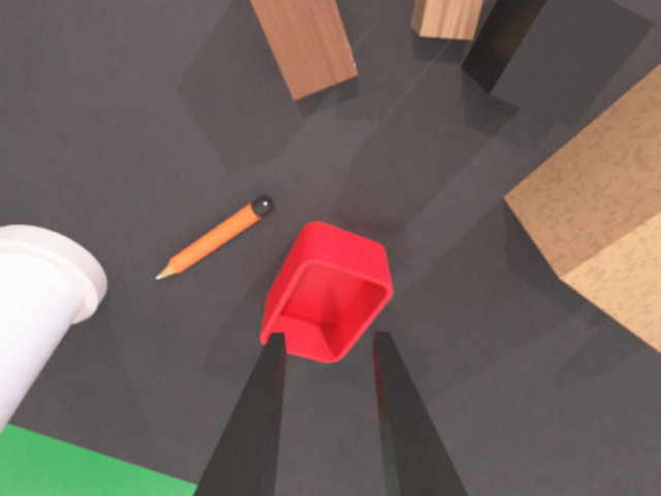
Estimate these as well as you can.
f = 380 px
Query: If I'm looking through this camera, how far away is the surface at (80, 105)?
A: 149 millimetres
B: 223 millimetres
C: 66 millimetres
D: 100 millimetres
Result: B
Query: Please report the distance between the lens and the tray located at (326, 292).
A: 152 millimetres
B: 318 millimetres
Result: B
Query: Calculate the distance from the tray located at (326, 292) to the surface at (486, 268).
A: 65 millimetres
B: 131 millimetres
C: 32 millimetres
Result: B
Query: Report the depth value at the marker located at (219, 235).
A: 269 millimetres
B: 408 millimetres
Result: A
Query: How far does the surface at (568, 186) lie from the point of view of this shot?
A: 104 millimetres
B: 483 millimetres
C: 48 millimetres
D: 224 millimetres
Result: D
